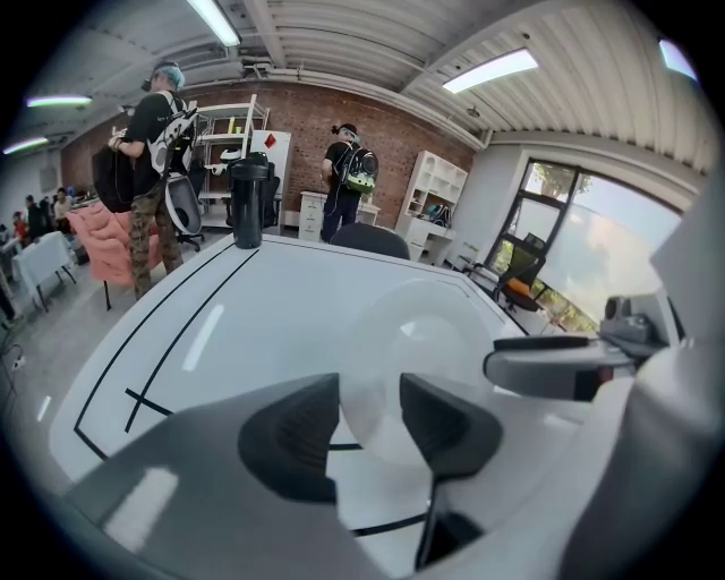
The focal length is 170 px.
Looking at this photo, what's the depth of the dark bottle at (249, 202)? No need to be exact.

0.3m.

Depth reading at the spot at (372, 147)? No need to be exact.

2.4m.

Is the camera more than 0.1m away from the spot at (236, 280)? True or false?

True.

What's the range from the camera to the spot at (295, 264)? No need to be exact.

0.4m.

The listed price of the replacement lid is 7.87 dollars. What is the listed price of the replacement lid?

The listed price of the replacement lid is 7.87 dollars.

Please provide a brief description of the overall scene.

A gripper is positioned over a white table marked with black lines, on which a dark bottle-shaped container stands. Behind the table, two people wearing gear on their backs stand in a large room with a brick wall, white shelving and ceiling lights. A pink armchair is on the left, and large windows are on the right.

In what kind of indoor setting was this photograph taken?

A workshop or laboratory-style room

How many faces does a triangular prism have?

Five faces

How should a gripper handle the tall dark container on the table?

Grasp its sides gently and keep it upright

